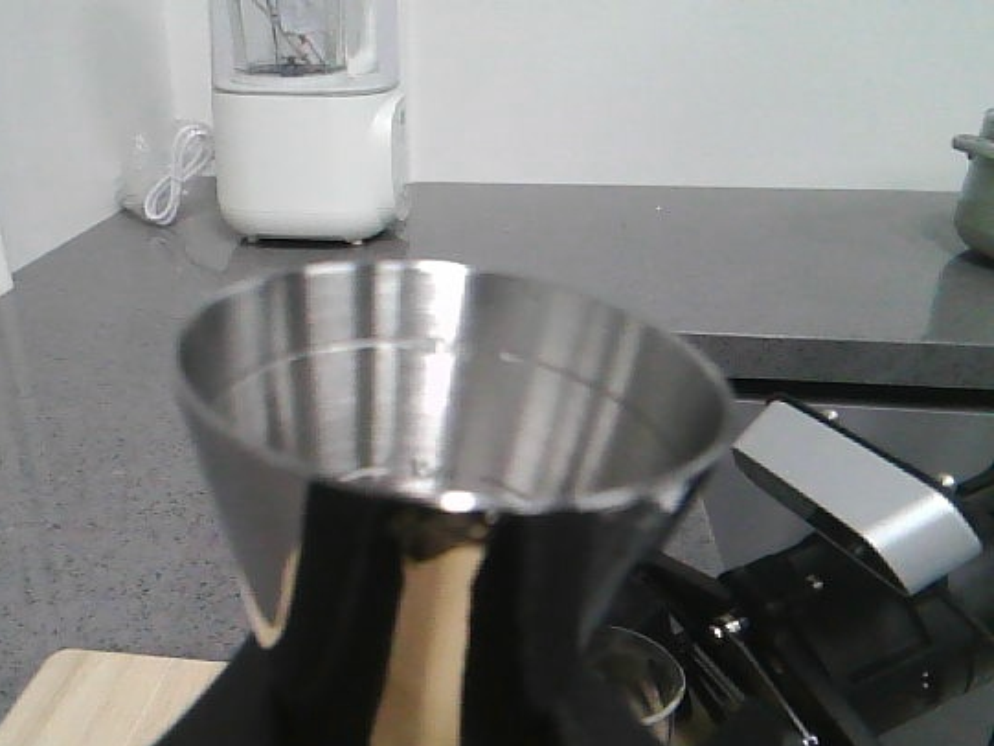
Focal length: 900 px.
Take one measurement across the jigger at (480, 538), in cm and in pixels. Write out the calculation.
True size ≈ 3.8 cm
Edge pixels: (249, 609), (704, 471)
Size in the image = √((704 - 249)² + (609 - 471)²) = 475 px
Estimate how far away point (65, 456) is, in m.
0.561
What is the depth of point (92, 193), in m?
1.027
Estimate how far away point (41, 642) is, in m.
0.409
